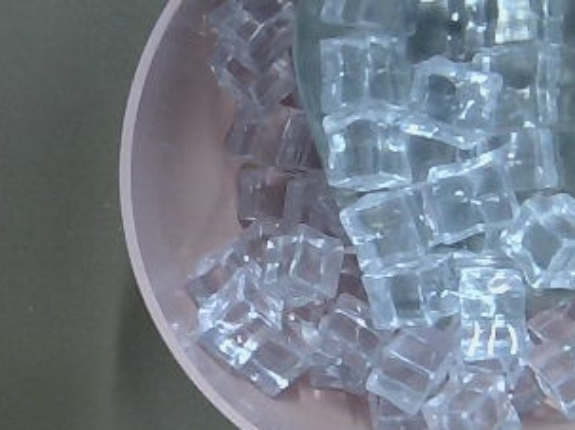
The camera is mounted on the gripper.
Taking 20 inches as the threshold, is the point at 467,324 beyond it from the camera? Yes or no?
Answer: No
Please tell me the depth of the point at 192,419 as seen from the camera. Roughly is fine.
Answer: Around 14 inches
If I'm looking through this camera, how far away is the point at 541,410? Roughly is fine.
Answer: Around 12 inches
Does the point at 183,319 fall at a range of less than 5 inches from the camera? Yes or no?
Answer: No
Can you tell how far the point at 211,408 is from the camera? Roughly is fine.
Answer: Around 14 inches
